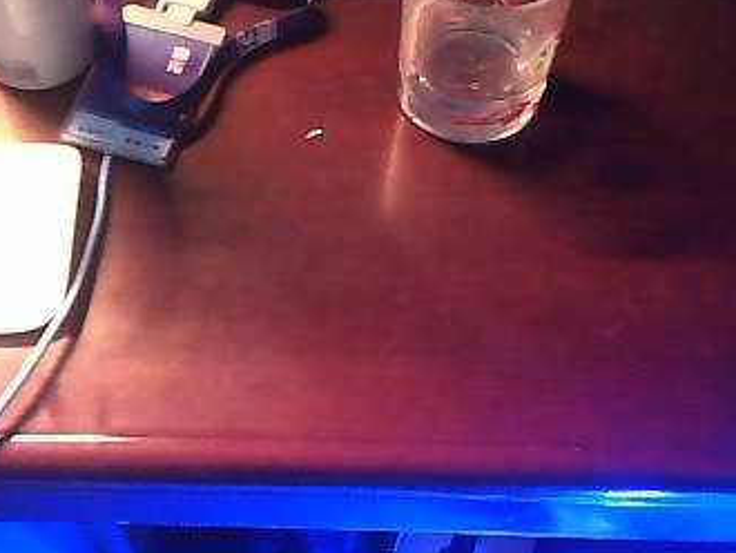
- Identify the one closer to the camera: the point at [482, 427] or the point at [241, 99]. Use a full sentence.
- Between the point at [482, 427] and the point at [241, 99], the one closer to the camera is the point at [482, 427].
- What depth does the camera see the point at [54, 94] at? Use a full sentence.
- The point at [54, 94] lies at roughly 52.2 centimetres from the camera.
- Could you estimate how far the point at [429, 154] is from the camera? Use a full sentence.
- Looking through the camera, the point at [429, 154] is about 51.6 centimetres away.
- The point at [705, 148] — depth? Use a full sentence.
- The point at [705, 148] appears at a camera distance of 53.1 centimetres.
